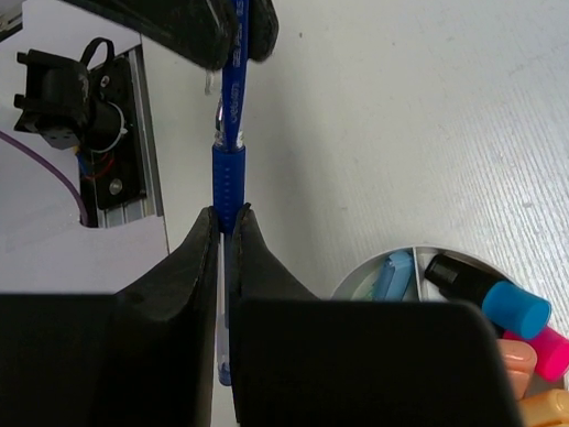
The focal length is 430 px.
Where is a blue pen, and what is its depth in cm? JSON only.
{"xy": [228, 150], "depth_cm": 12.8}
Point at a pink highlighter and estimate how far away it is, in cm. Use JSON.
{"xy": [555, 350], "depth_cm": 23.6}
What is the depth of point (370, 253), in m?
0.396
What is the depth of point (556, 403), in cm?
22.2
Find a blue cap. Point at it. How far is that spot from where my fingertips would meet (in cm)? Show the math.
Where the fingertips would meet: pixel (230, 218), depth ≈ 14.9 cm
Blue cap: pixel (509, 306), depth ≈ 25.4 cm
Ahead = object depth − fingertip depth = 25.4 − 14.9 = 10.5 cm
Right of the fingertips ≈ 16.1 cm
Down from the fingertips ≈ 6.4 cm
Total distance = √(ahead² + right² + down²) = √(10.5² + 16.1² + 6.4²) = 20.3 cm
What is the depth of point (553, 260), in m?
0.337
